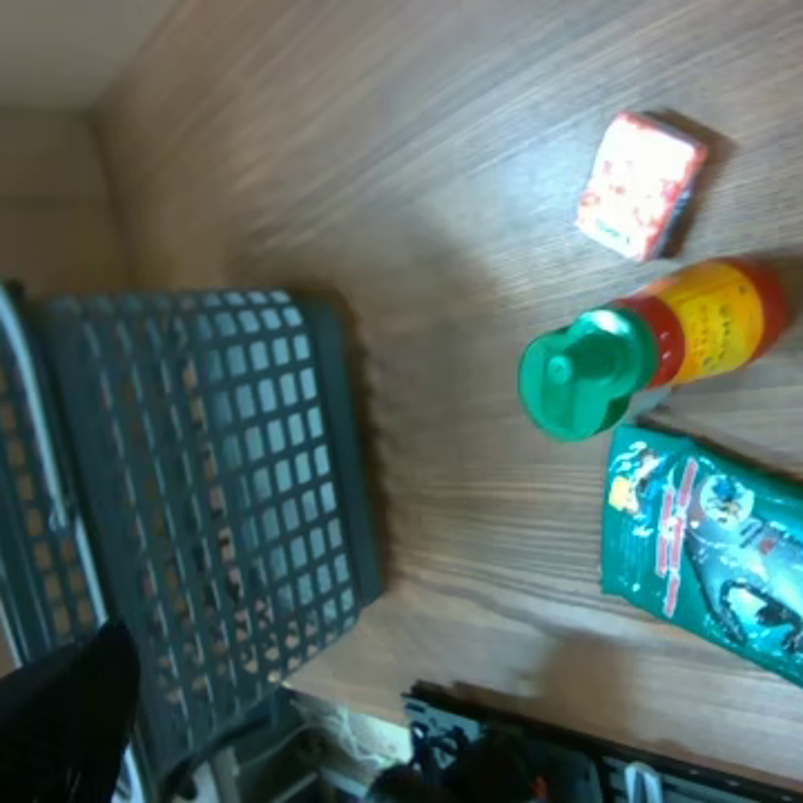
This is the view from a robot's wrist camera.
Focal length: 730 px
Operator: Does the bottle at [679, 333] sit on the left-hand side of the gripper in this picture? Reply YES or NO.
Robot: NO
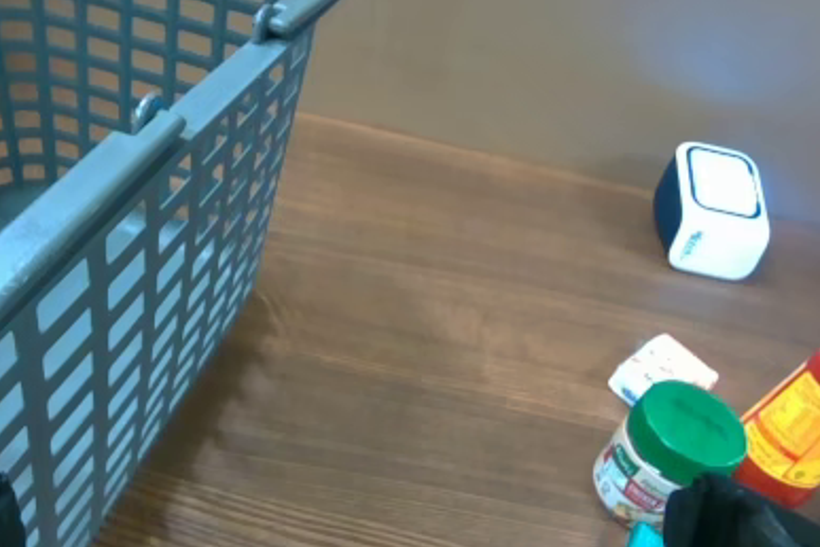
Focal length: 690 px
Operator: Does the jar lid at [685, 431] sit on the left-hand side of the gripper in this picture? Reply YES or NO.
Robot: NO
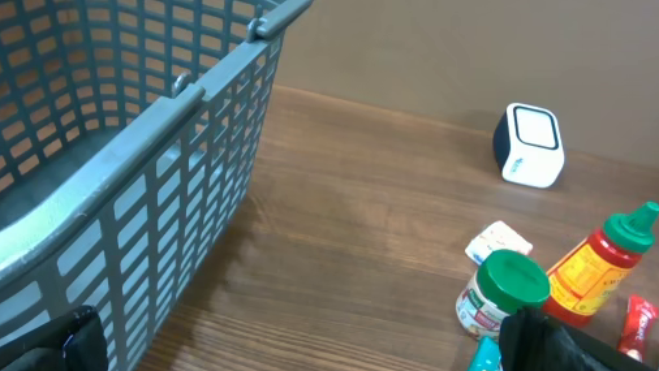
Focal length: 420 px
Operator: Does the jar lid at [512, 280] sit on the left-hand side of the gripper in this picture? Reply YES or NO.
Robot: NO
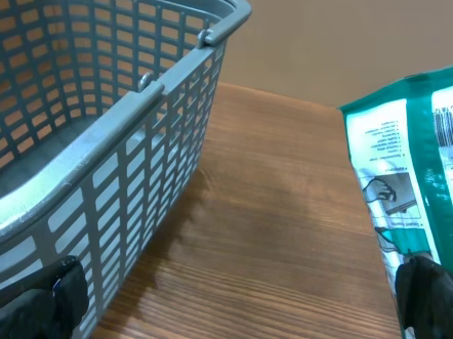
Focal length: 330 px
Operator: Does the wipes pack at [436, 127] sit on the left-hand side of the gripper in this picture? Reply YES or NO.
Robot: NO
